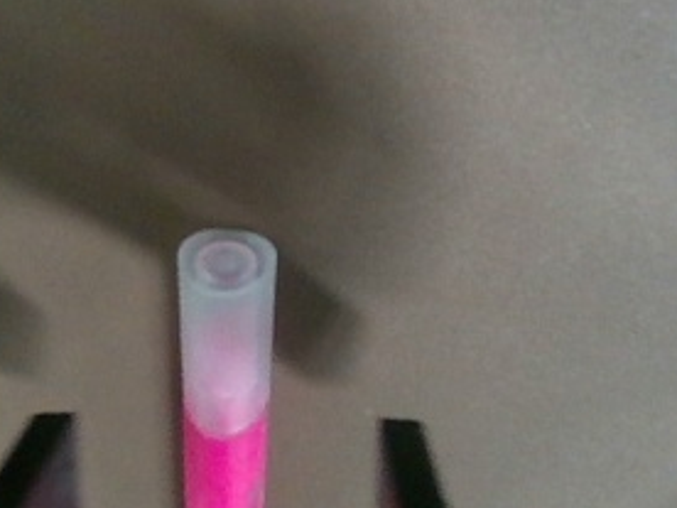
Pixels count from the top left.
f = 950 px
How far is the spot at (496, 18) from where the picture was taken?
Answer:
124 mm
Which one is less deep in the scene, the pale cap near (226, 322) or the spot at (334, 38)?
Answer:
The spot at (334, 38)
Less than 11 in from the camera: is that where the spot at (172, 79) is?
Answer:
Yes
